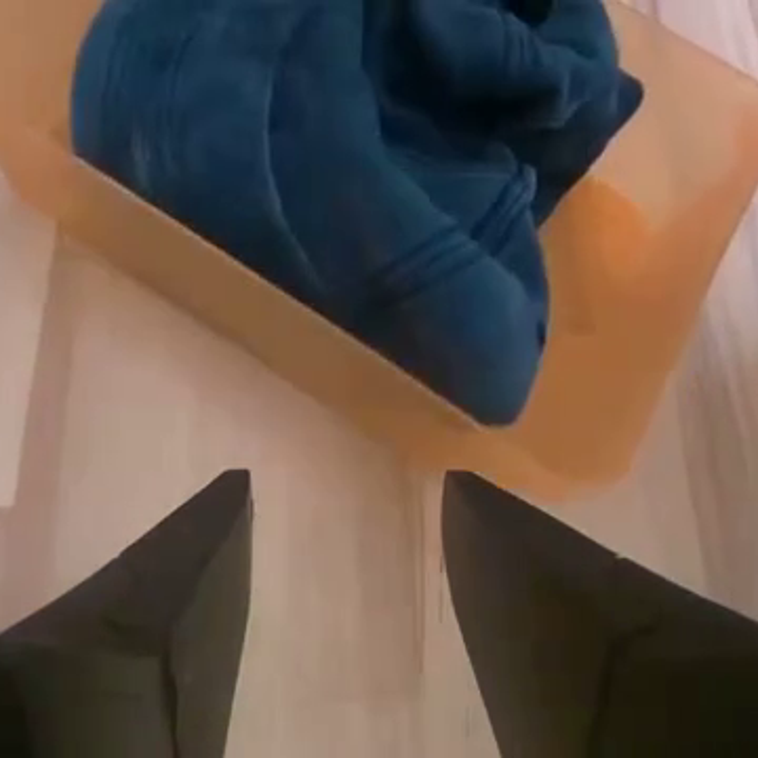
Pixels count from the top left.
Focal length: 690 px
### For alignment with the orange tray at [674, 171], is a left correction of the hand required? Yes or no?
No

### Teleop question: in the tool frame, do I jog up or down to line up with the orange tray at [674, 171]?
You'd move up.

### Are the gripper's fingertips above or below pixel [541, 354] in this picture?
In the picture, the gripper's fingertips are below pixel [541, 354].

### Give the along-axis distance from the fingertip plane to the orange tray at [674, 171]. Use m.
Estimated 0.231 m.

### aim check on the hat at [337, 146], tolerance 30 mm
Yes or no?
No

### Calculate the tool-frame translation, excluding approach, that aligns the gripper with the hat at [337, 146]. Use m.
You'd move 0.003 m right and 0.050 m up.

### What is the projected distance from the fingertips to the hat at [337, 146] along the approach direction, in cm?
12.7 cm forward.

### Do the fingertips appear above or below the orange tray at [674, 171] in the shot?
The fingertips appear below the orange tray at [674, 171] in the shot.

